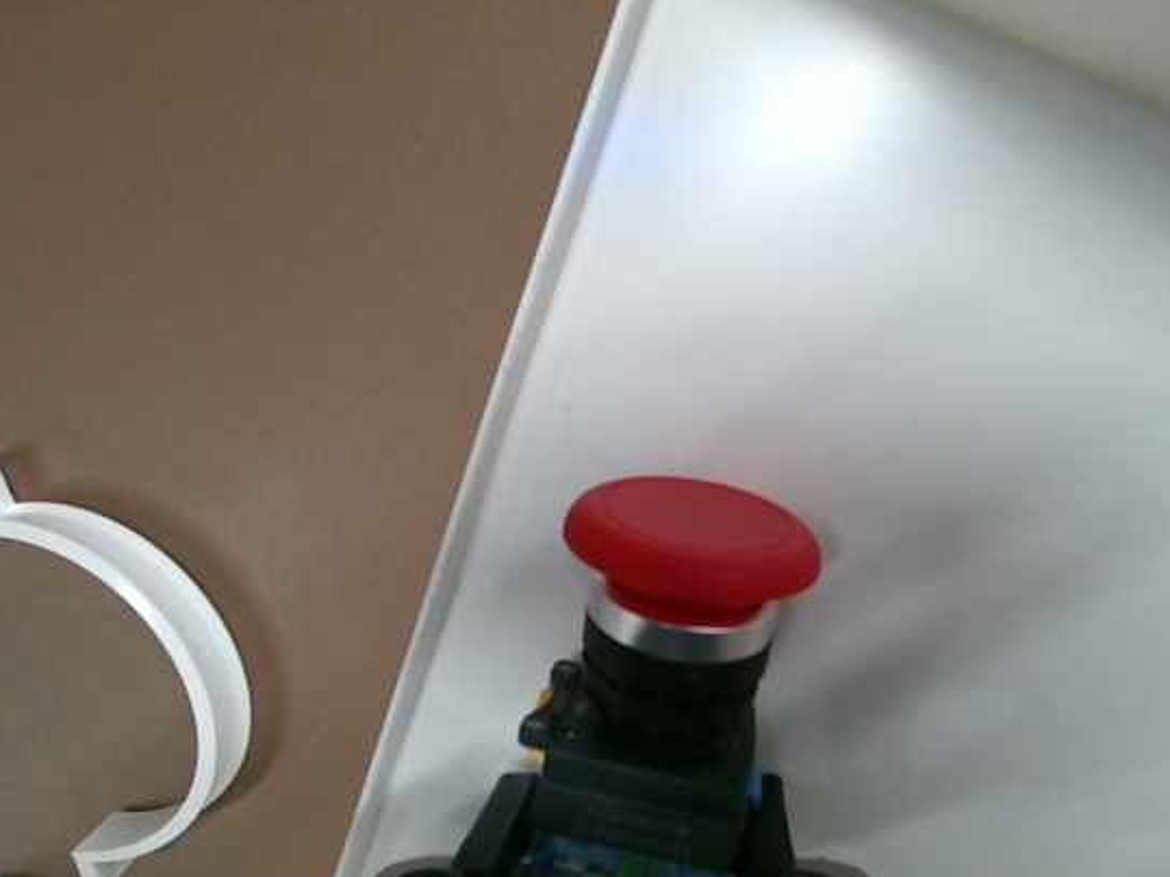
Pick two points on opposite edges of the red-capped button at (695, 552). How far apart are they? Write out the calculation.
True size ≈ 5.4 cm
Edge pixels: (570, 545), (819, 559)
Apparent size = sqrt((819 - 570)^2 + (559 - 545)^2) = 249 px
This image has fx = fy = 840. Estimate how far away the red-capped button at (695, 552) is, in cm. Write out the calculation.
Depth = focal length * true size / apparent size = 840 * 5.4 / 249 = 18.2 cm
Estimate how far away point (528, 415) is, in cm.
24.6
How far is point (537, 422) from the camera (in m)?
0.25
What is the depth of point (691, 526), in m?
0.18
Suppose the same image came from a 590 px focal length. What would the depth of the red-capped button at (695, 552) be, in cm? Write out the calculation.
Depth = focal length * true size / apparent size = 590 * 5.4 / 249 = 12.8 cm
